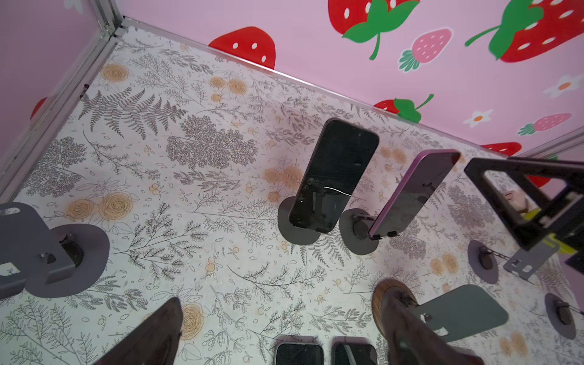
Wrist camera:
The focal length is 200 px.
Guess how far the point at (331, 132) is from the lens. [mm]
237 mm
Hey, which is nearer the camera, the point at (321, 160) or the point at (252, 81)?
the point at (321, 160)
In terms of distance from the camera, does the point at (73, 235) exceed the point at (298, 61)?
no
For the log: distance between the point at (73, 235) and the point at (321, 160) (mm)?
334 mm
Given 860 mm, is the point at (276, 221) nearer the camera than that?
yes
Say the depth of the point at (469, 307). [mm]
253 mm
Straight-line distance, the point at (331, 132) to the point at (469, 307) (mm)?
266 mm
